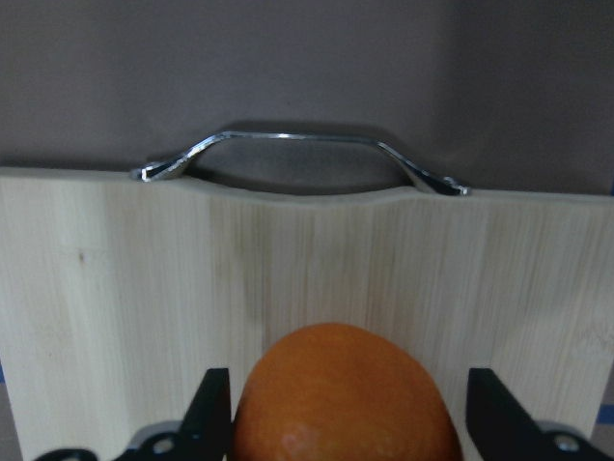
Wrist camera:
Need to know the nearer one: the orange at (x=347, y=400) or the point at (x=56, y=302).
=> The orange at (x=347, y=400)
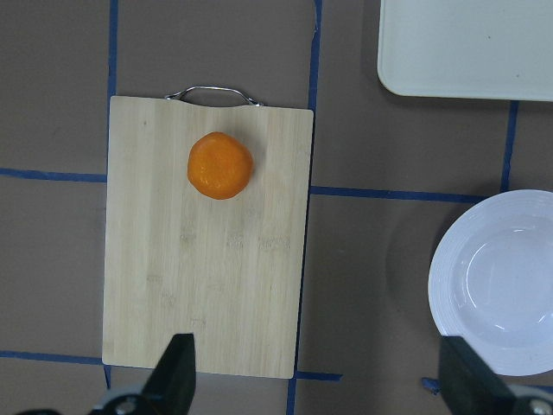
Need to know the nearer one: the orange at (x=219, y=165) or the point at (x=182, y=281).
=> The orange at (x=219, y=165)
